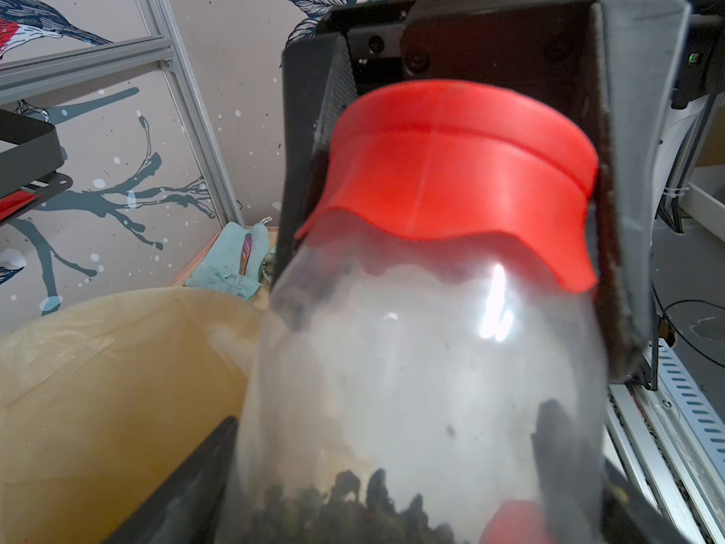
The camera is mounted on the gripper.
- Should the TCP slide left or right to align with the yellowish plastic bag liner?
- Left
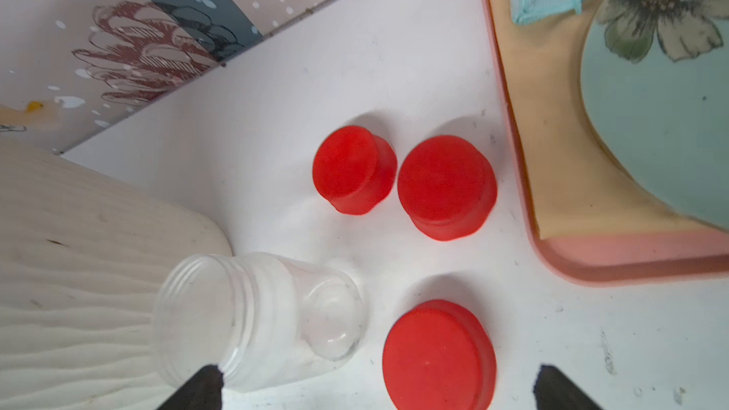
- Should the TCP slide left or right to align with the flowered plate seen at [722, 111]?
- Right
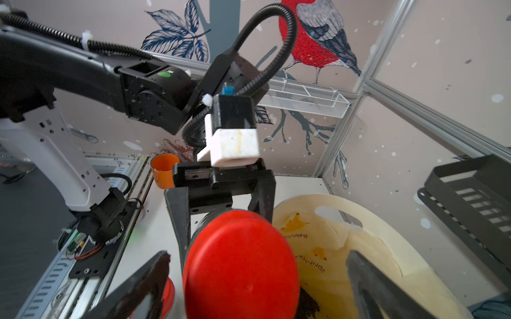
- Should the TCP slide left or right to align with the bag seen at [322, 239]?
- Right
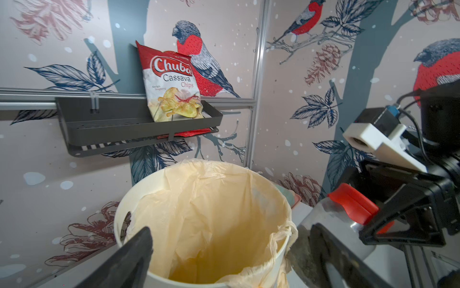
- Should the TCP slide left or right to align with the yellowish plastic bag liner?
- Left
